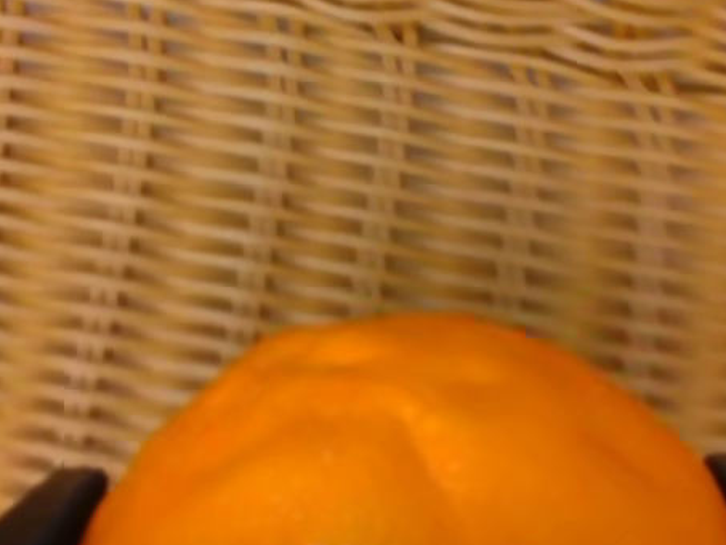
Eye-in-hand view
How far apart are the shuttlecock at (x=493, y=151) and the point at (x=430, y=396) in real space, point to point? No shuttlecock visible
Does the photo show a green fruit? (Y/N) N
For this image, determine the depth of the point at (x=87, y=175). 7.1 inches
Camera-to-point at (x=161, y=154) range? 7.1 inches
